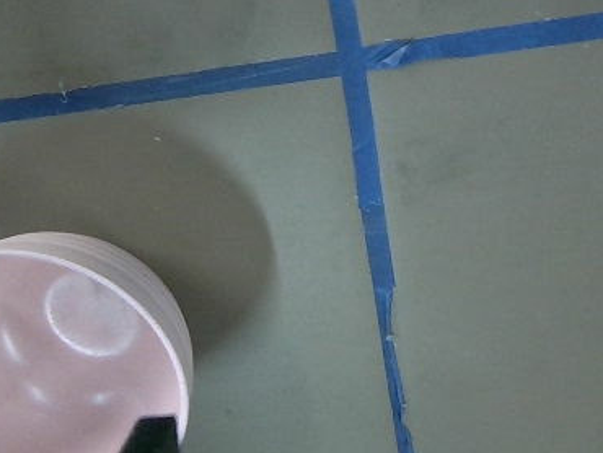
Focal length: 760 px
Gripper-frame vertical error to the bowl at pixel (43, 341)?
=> 1.8 in down.
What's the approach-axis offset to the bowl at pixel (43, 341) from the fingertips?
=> 7.0 in.
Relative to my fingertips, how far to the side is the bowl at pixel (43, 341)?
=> 6.0 in to the left.
